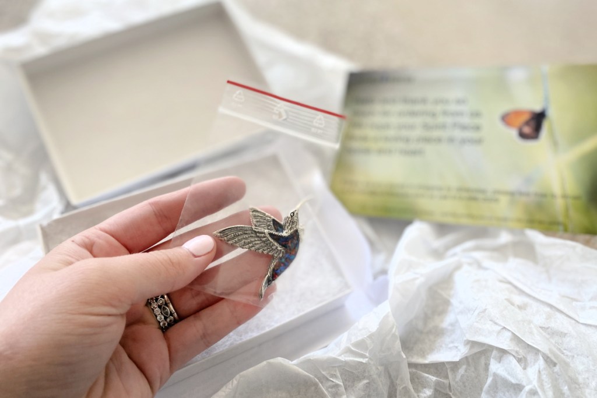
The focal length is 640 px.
Planning a pinch grasp on the silver hummingbird charm at (267, 240): how wide is it?
A) 4.4 cm
B) 9.0 cm
Answer: A)
